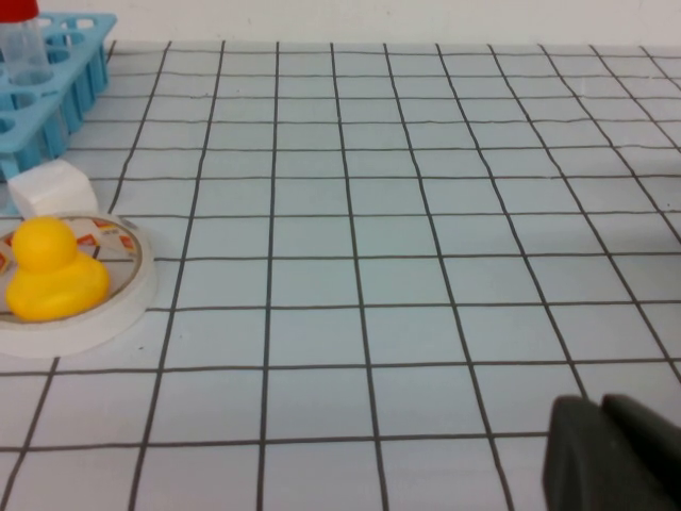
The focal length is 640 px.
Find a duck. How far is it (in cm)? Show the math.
Location: (48, 272)
Endpoints: (57, 219), (57, 318)
Size in the image = 318 − 219 = 99 px
Physical size ≈ 4.5 cm
Distance = focal length × physical size ÷ size in the image = 640 × 4.5 ÷ 99 = 29.1 cm
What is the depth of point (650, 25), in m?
0.573
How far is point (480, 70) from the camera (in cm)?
52.7
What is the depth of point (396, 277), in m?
0.335
